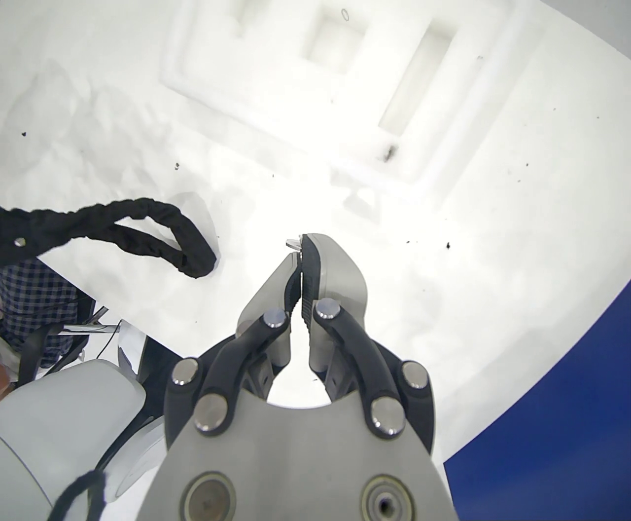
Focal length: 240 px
1. More than 50 centimetres between the camera and the spot at (x=449, y=292)? Reply YES or NO.
NO
2. What's the camera's distance to the spot at (x=387, y=317) in centimeters?
~29.1 centimetres
3. how far is the spot at (x=554, y=308) from the spot at (x=377, y=58) in real life
(Unit: centimeters)
~32.4 centimetres
4. The spot at (x=192, y=344) vs the spot at (x=554, y=308): is the first one farther from the camera? Reply YES or NO.
YES
5. Of the spot at (x=377, y=58) and the spot at (x=551, y=304), which sits deeper in the scene?
the spot at (x=551, y=304)
6. Depth reading at the spot at (x=486, y=80) in centimeters?
~17.8 centimetres
